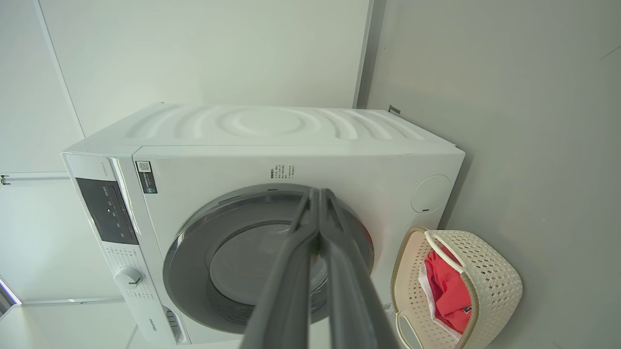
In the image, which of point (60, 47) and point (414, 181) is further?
point (60, 47)

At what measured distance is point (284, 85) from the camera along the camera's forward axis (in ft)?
3.239

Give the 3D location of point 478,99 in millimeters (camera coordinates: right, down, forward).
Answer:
(392, -217, 539)

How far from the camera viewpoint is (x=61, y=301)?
121.4cm

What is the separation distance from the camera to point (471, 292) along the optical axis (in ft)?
1.288

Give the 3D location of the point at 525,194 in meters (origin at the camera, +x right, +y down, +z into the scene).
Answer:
(0.420, 0.006, 0.446)

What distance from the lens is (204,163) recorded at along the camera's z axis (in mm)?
457

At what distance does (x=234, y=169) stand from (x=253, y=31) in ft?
2.287

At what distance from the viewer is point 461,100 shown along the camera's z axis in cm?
58.3

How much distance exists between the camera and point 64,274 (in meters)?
1.149

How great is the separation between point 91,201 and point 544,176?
0.836 m

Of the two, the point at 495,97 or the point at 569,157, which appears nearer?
the point at 569,157

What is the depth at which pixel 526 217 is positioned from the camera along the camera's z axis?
1.445 ft

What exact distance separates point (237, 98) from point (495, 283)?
3.348ft

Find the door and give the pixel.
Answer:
[242, 262]

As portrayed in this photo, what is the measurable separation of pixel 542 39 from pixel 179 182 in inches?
28.63

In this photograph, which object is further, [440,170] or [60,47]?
[60,47]

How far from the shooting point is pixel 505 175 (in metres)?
0.489
